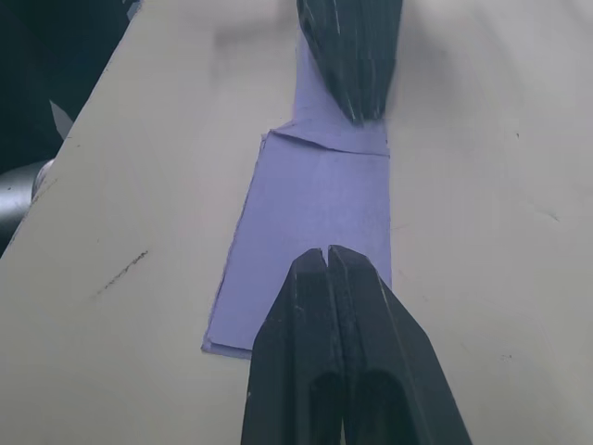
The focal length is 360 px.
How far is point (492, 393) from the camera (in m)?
0.090
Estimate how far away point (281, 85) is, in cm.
14.4
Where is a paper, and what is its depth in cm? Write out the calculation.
Pixel: (318, 194)
Edge pixels: (249, 193), (389, 235)
Span in pixels = √((389 − 249)² + (235 − 193)²) = 146 px
Actual span ≈ 4.6 cm
Depth = focal length × actual span / span in pixels = 360 × 4.6 / 146 = 11.3 cm
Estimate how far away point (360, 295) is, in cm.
6.9
